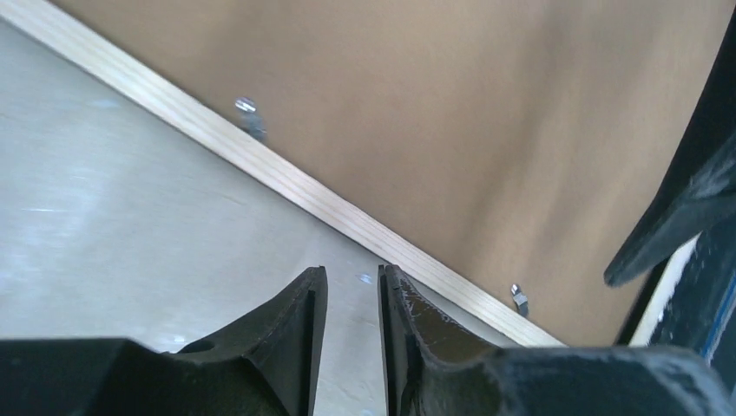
Which is the far one, the surface at (232, 165) or the surface at (708, 20)?
surface at (708, 20)

Is the separation between the surface at (361, 79) and the camera under 100 mm?
no

Estimate how far the surface at (508, 110) lies from the surface at (627, 132) in the physical scene. Answer in millimeters. Leave out the unit.
104

Give me the range from the camera to the surface at (508, 110). Answer in millimeters. Leave out the unit.
227

